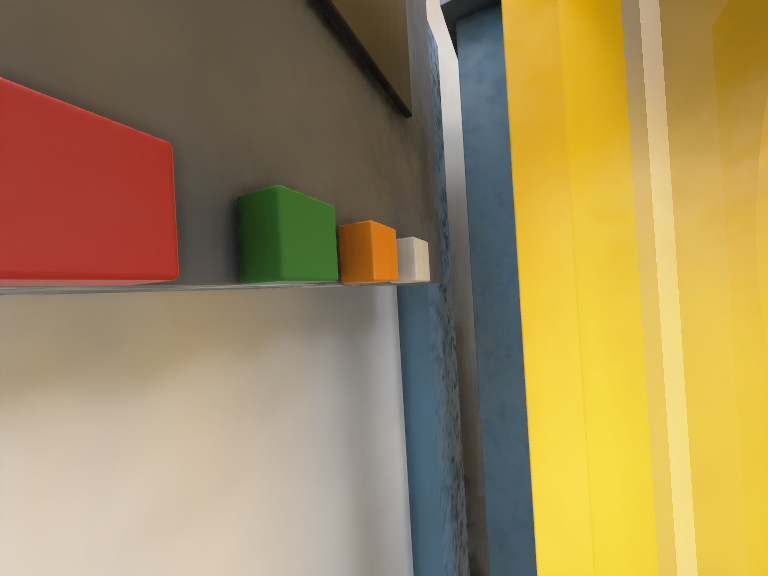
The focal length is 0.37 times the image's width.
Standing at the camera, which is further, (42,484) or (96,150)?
(42,484)

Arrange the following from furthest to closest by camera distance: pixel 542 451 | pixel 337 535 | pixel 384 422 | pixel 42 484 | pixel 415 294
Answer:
1. pixel 415 294
2. pixel 384 422
3. pixel 337 535
4. pixel 542 451
5. pixel 42 484

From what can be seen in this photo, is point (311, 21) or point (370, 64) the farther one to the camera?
point (370, 64)

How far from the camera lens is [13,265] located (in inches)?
2.61

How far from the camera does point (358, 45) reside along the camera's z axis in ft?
0.83

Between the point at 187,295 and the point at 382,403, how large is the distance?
1.334 feet

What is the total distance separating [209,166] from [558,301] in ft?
1.02

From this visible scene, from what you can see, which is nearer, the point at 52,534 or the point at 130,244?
the point at 130,244

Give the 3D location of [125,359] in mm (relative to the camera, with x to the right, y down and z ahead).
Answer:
(-184, 51, 215)

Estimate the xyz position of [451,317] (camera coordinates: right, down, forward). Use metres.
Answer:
(0.176, 0.077, 0.788)

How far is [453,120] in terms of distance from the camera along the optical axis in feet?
3.56

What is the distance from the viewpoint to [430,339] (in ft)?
2.04

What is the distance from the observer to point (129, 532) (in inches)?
8.31

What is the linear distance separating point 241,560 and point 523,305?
0.37 m

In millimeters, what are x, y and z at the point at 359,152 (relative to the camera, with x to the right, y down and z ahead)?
(-22, -122, 271)

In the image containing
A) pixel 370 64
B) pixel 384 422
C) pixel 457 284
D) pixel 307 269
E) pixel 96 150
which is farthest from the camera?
pixel 457 284

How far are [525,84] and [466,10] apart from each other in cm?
46.5

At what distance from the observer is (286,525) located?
0.34 meters

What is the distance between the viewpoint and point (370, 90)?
0.30 metres

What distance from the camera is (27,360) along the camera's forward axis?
0.17 m

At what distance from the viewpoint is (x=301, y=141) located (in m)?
0.20

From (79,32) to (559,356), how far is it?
1.233 feet

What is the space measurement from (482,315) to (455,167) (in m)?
0.68
